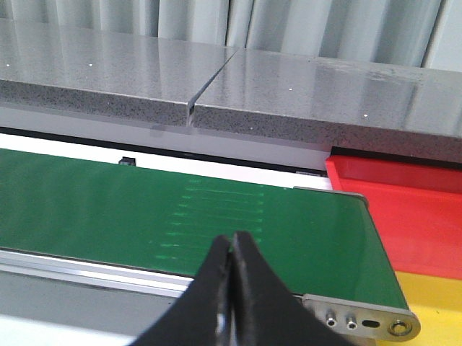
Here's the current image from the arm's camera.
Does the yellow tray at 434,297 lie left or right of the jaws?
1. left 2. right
2
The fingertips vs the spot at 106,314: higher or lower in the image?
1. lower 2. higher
2
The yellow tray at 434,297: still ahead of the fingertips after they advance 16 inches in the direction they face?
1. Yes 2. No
2
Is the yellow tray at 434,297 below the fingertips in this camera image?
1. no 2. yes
2
